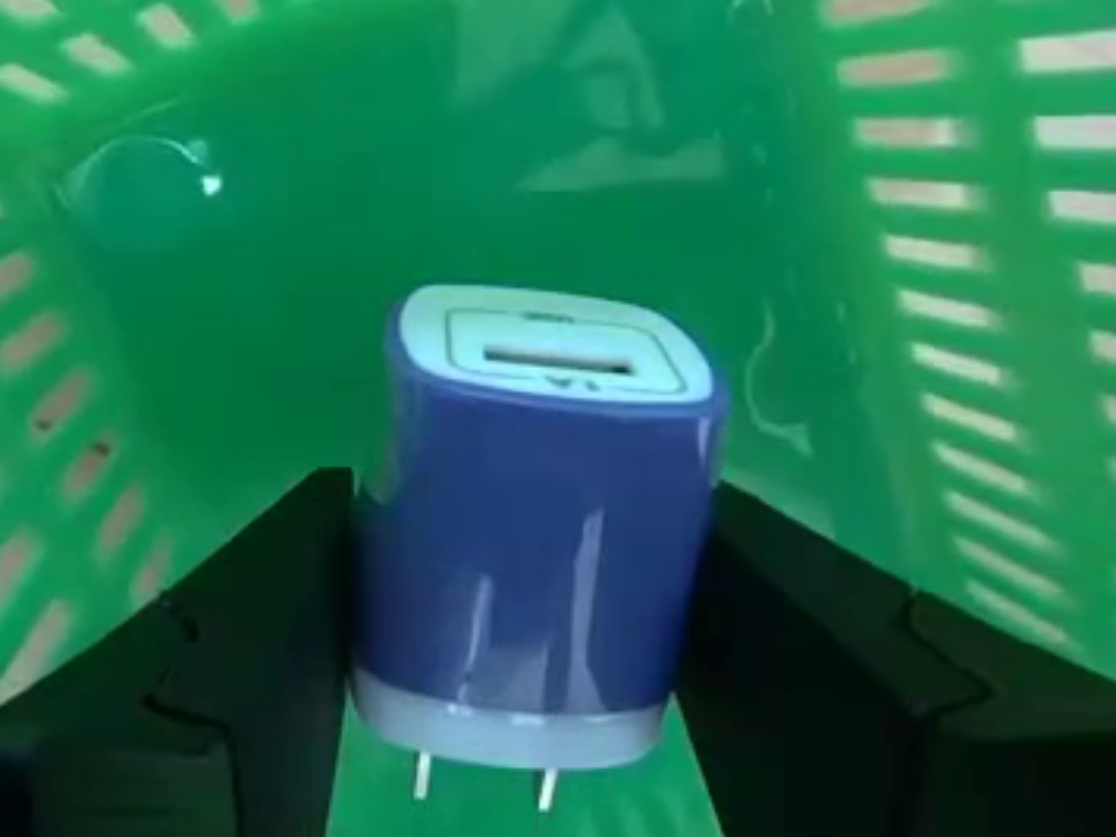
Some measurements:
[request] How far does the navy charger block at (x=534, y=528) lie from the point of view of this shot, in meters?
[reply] Approx. 0.081 m
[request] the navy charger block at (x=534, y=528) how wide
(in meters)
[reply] Approx. 0.029 m
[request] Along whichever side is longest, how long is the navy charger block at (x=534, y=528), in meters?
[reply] Approx. 0.043 m
